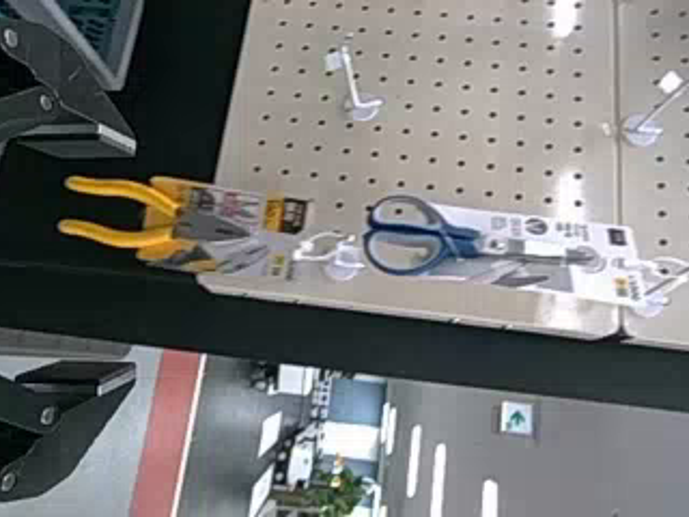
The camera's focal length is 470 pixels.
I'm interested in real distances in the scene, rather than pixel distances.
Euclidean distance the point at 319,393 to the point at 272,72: 429.9 centimetres
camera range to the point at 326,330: 46.3 centimetres
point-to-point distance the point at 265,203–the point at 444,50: 27.3 centimetres
